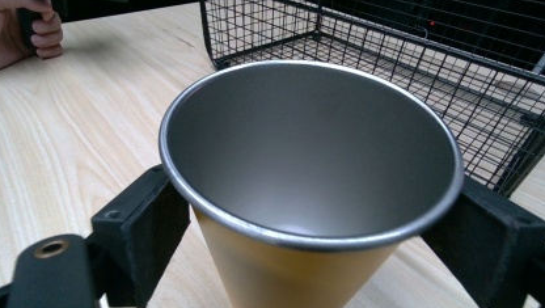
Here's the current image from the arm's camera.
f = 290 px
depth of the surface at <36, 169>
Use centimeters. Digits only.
21.6
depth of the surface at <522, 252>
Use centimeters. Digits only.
6.0
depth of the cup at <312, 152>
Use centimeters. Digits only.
11.8
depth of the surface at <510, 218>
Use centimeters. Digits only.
6.1
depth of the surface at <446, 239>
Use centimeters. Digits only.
7.8
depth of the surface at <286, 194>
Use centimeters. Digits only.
13.0
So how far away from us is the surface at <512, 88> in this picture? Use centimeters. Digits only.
35.0
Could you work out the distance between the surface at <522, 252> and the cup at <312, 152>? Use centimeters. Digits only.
7.1
